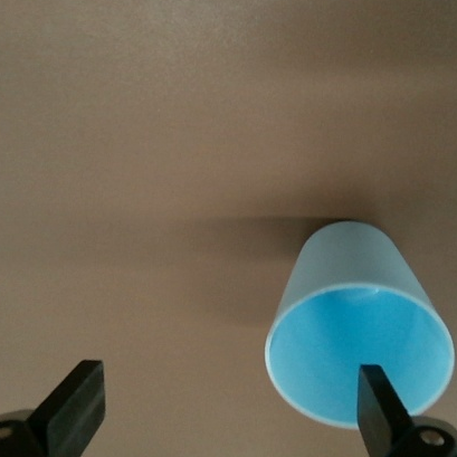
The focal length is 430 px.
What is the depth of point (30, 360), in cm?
32.3
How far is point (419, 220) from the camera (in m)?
0.238
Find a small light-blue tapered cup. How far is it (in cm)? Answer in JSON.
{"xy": [353, 310], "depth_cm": 25.8}
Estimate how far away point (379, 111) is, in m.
0.218
